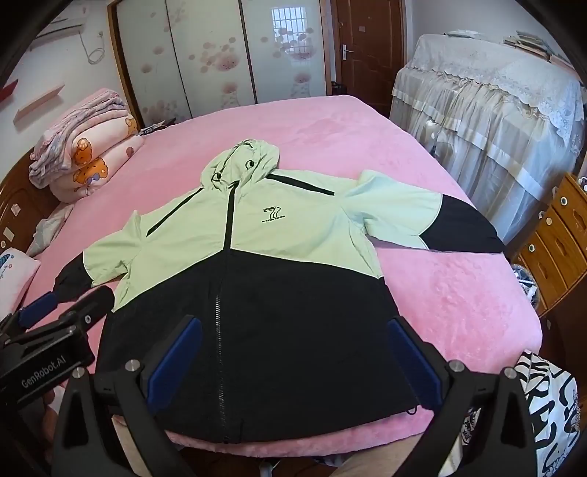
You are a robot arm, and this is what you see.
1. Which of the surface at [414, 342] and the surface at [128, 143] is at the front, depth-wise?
the surface at [414, 342]
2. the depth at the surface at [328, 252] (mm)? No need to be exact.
410 mm
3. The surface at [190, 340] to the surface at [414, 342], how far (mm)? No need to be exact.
107 mm
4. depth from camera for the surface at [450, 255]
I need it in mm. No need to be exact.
373 mm
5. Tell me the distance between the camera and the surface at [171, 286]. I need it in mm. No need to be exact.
387 mm
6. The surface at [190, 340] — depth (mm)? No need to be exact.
98 mm
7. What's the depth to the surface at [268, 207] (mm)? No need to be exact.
520 mm
